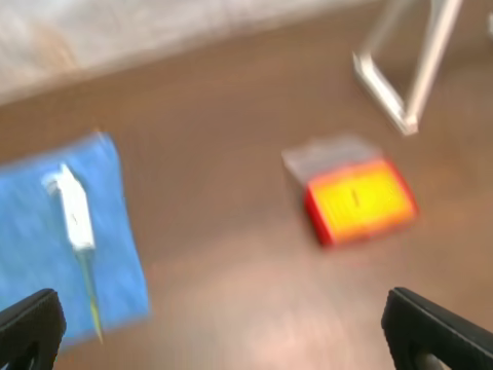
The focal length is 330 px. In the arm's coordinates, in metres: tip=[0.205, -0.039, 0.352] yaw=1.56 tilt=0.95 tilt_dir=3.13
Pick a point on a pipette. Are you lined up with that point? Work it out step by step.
Pipette: at (77, 210)
Going straight down, the gripper lands at: (230, 350)
Gap right in the picture ≈ -0.226 m
Gap up in the picture ≈ 0.173 m
Picture right, in the arm's axes = (cos(yaw), sin(yaw)) = (cos(1.56), sin(1.56)) = (0.011, 1.000)
Picture up, in the arm's axes = (-sin(yaw), cos(yaw)) = (-1.000, 0.011)
Move = gap right × picture right + gap up × picture up = -0.226 × (0.011, 1.000) + 0.173 × (-1.000, 0.011) = (-0.175, -0.224) m
Target = tip + move = (0.205, -0.039) + (-0.175, -0.224) = (0.030, -0.263) m
Distance to move = √((-0.175)² + (-0.224)²) = 0.284 m
Lined up (within 0.02 m)? 0.284 ≥ 0.02, so no
